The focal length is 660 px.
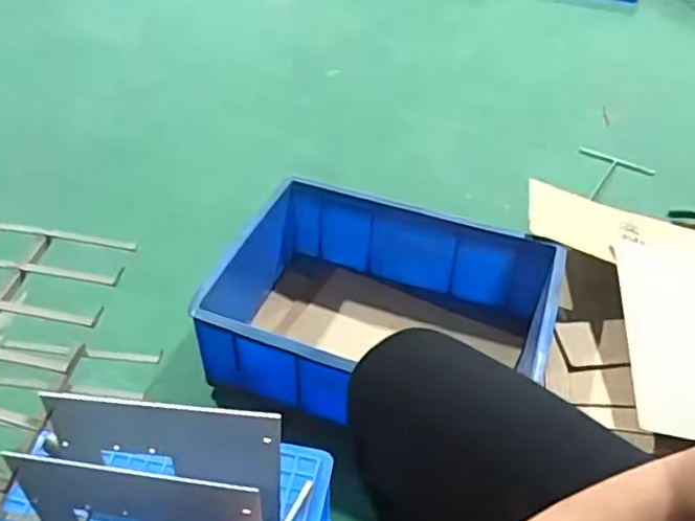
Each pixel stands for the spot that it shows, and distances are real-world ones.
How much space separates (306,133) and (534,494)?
1506 mm

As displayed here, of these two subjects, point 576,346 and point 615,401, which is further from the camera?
point 576,346

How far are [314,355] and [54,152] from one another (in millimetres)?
1165

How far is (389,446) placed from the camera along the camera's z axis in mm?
552

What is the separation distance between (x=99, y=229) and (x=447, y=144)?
103.3cm

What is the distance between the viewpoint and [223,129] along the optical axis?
1.841 metres

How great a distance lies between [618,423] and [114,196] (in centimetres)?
142.3

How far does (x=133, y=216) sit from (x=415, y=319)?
1014mm

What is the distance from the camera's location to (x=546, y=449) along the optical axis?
0.532m

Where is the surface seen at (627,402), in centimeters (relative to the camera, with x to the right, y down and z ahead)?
(39.3, 19.9, 93.1)

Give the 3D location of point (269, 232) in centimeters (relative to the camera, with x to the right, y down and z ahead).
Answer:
(-13.8, -4.9, 116.2)

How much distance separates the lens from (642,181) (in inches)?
64.54

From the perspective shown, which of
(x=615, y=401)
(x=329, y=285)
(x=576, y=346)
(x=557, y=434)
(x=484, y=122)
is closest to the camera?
(x=557, y=434)

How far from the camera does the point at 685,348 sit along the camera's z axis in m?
1.542

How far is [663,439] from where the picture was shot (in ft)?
2.759

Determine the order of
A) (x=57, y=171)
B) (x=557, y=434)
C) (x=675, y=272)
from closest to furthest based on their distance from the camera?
(x=557, y=434) → (x=675, y=272) → (x=57, y=171)

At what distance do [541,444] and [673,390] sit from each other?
1205 mm

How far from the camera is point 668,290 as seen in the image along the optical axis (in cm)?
151.4

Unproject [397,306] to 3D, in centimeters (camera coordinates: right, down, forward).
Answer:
(9.1, 8.3, 120.7)

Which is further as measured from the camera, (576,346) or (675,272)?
(675,272)

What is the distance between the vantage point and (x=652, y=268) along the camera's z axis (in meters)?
1.495

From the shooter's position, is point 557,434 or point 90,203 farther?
point 90,203

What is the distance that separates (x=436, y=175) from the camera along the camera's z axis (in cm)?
197.5
